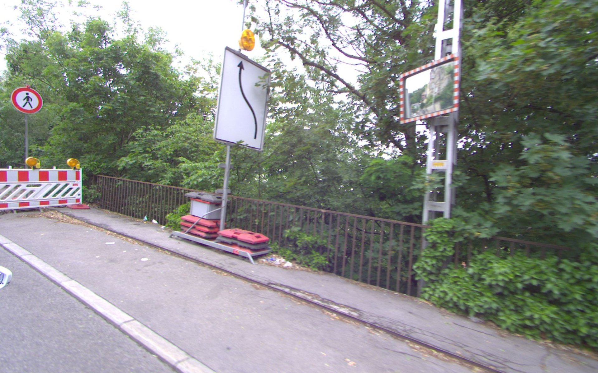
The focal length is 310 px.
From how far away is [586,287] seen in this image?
9.89 feet

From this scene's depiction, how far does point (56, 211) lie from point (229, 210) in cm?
436

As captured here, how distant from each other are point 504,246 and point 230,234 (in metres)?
4.23

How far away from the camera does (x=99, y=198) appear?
9118mm

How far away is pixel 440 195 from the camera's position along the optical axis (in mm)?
4700

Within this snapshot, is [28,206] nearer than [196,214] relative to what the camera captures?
No

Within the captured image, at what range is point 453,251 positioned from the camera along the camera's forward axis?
389cm

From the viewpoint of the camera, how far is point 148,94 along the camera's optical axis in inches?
405

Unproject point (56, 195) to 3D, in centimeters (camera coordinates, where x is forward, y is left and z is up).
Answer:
(989, 784, -3)

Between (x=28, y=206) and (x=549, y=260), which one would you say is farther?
(x=28, y=206)

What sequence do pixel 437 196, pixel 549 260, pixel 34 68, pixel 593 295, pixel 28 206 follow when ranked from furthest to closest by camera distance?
1. pixel 34 68
2. pixel 28 206
3. pixel 437 196
4. pixel 549 260
5. pixel 593 295

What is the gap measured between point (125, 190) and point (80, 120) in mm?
2603

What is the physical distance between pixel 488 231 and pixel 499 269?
0.52m

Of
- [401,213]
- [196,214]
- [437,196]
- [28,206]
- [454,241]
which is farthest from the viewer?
[28,206]

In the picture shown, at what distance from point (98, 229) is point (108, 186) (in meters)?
3.46

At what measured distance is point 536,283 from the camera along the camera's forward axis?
10.4 feet

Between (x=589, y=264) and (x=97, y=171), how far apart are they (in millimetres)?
11069

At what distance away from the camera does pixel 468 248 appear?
3.93 m

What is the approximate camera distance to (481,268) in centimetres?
362

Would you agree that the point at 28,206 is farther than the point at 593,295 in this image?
Yes

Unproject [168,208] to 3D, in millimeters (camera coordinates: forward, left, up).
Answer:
(8506, 3649, -373)

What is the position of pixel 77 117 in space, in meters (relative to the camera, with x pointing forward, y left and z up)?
(8.97, 6.50, 2.17)

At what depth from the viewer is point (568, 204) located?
2976 millimetres
